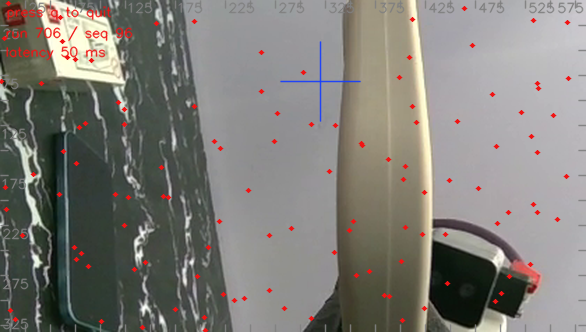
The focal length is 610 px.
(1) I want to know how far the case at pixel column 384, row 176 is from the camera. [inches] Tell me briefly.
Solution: Depth: 3.1 inches.
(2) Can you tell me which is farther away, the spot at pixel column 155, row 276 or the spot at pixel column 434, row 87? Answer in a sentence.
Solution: The spot at pixel column 434, row 87 is the more distant one.
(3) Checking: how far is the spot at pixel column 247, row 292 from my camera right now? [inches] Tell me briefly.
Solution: Estimated at 32.4 inches.
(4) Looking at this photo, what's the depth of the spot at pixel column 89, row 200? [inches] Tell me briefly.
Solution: Around 19.0 inches.
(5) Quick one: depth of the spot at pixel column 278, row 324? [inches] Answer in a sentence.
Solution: It's 31.8 inches away.
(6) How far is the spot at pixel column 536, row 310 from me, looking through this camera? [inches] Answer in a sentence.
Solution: The spot at pixel column 536, row 310 sits about 29.1 inches away.
